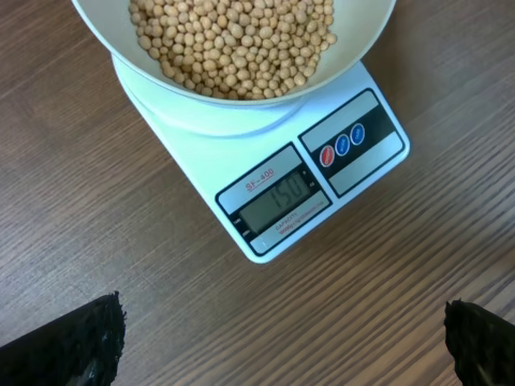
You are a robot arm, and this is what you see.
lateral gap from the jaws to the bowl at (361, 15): right 4 cm
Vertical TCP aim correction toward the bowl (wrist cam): up
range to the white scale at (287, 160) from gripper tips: 16 cm
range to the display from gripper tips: 16 cm
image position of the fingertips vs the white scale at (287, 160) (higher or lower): lower
